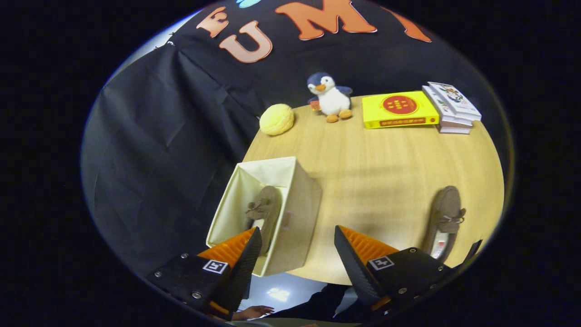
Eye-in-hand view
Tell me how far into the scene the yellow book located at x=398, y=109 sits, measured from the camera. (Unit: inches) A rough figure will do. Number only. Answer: 14
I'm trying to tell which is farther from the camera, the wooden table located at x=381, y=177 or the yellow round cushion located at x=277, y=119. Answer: yellow round cushion
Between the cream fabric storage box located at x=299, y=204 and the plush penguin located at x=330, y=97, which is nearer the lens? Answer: cream fabric storage box
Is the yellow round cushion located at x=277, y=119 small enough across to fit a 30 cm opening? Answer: yes
